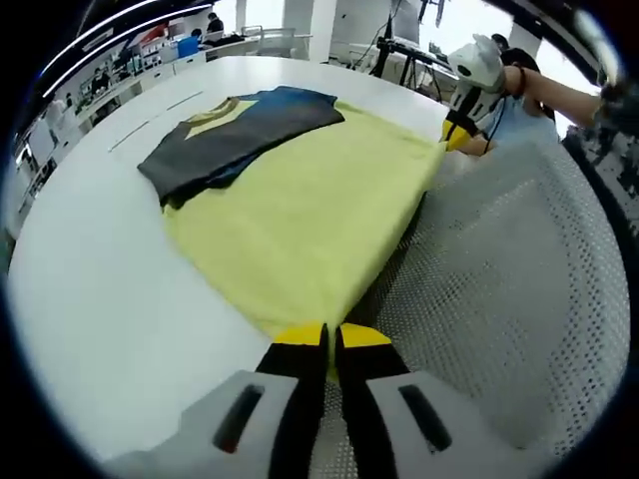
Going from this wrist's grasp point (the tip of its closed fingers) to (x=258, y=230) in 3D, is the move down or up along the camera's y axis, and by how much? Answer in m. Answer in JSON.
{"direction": "up", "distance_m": 0.056}

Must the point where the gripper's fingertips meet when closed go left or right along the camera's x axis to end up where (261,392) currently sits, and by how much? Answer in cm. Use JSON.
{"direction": "left", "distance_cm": 2.0}

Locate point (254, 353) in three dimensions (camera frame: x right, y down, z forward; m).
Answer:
(-0.053, 0.084, 0.127)

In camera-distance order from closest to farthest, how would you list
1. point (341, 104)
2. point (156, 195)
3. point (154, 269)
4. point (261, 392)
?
point (261, 392), point (154, 269), point (156, 195), point (341, 104)

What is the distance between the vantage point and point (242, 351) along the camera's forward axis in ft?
0.41

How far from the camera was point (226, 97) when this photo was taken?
357mm

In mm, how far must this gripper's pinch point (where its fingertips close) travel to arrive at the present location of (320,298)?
18

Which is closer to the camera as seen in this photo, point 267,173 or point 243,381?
point 243,381

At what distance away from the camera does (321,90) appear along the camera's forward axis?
392 mm

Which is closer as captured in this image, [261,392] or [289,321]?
[261,392]

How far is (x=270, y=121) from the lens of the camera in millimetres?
283

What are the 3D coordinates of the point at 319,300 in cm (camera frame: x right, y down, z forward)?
(-0.6, 4.4, 13.9)

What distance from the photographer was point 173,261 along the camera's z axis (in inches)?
6.07

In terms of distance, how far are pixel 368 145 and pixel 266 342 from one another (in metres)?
0.27

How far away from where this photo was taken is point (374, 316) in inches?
5.76

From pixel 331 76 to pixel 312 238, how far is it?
21.73 inches

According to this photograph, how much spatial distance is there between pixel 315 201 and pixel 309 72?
545mm

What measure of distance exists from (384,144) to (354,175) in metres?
0.10

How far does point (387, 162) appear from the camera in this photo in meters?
0.25

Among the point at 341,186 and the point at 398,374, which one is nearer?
the point at 398,374

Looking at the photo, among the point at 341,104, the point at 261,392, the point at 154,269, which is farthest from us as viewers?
the point at 341,104

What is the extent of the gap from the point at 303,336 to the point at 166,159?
294 mm

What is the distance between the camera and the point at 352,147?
0.26 metres

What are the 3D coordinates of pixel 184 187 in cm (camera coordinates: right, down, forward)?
(-16.4, -5.6, 19.4)

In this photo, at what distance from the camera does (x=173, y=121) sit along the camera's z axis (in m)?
0.30

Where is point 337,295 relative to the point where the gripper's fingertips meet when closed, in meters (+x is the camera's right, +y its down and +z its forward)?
(0.009, -0.011, 0.013)

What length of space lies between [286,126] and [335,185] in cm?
14.4
